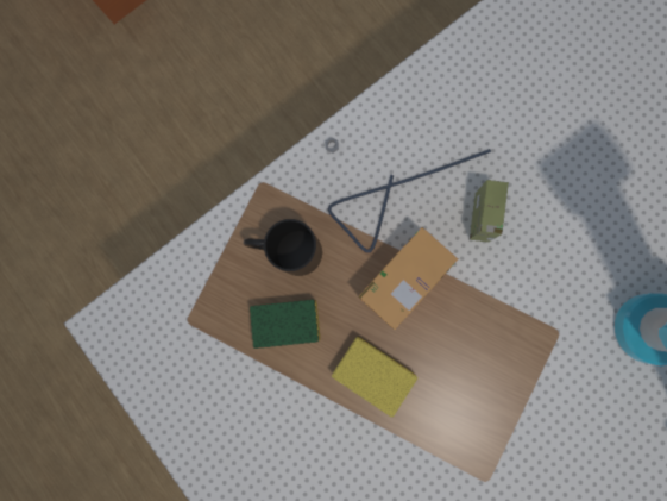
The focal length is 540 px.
depth reading for the mug at (290, 246): 0.808 m
the sponge at (375, 376) z distance from camera: 0.748 m
the box at (408, 277) depth estimate: 0.715 m
range to the spot at pixel (458, 256): 0.795 m
dist the mug at (290, 246) to the box at (408, 277): 0.191 m
z offset the spot at pixel (318, 81) from the spot at pixel (573, 139): 0.912 m
real distance the sponge at (375, 376) to the spot at pixel (265, 342): 0.160 m
